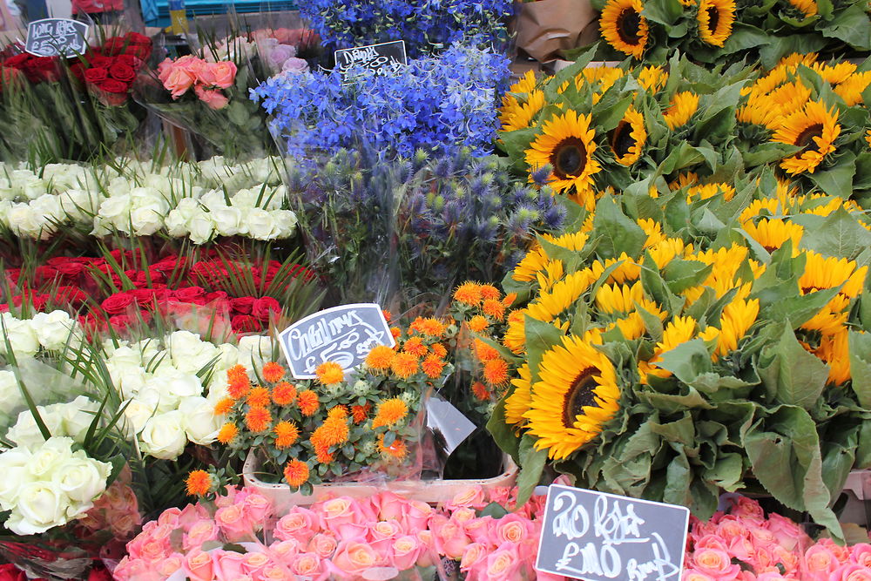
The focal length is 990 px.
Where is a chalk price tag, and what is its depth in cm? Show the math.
Location: (334, 338)
Edge pixels: (284, 354), (387, 322)
Apparent size = √((387 - 284)² + (354 - 322)²) = 108 px
Physical size ≈ 12.8 cm
Depth = focal length × physical size / apparent size = 990 × 12.8 / 108 = 117.3 cm
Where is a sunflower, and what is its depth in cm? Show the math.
Location: (571, 397)
Edge pixels: (552, 458), (588, 343)
Apparent size = √((588 - 552)² + (458 - 343)²) = 121 px
Physical size ≈ 12.3 cm
Depth = focal length × physical size / apparent size = 990 × 12.3 / 121 = 100.6 cm
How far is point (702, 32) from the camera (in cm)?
173.2
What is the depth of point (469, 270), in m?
1.336
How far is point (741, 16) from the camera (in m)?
1.755
